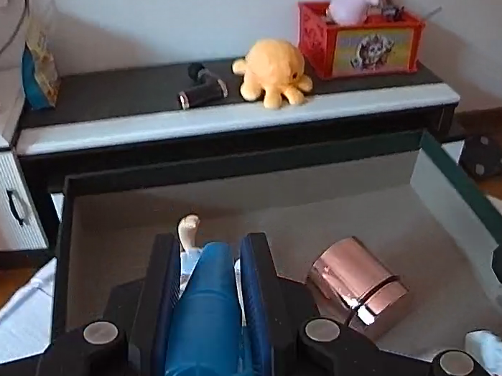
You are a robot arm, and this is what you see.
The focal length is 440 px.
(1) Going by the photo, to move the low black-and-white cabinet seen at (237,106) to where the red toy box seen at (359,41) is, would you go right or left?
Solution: right
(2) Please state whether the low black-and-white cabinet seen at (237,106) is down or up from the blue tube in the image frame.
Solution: up
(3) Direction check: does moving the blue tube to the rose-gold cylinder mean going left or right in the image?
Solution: right
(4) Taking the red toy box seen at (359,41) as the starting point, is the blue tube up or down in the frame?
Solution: down
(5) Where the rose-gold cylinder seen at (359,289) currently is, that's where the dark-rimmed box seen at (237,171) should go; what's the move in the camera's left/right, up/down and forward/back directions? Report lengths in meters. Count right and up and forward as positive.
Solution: 0.062, -0.059, -0.091
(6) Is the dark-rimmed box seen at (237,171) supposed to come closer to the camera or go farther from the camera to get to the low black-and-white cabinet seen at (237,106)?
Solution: farther
